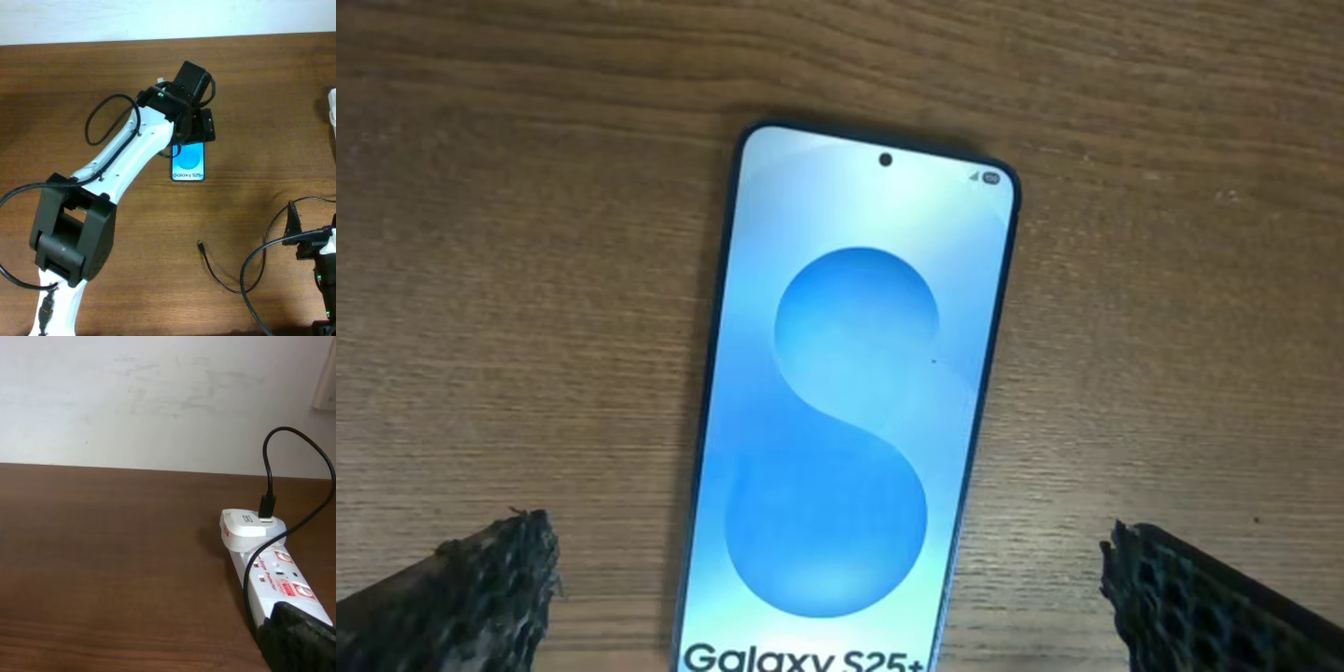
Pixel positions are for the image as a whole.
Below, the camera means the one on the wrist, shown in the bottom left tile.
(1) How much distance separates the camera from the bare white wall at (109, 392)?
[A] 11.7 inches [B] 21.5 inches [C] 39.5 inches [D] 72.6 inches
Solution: [B]
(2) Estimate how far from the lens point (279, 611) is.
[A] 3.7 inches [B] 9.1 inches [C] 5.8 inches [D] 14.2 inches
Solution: [A]
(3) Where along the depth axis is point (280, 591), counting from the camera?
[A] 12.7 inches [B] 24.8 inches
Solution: [A]
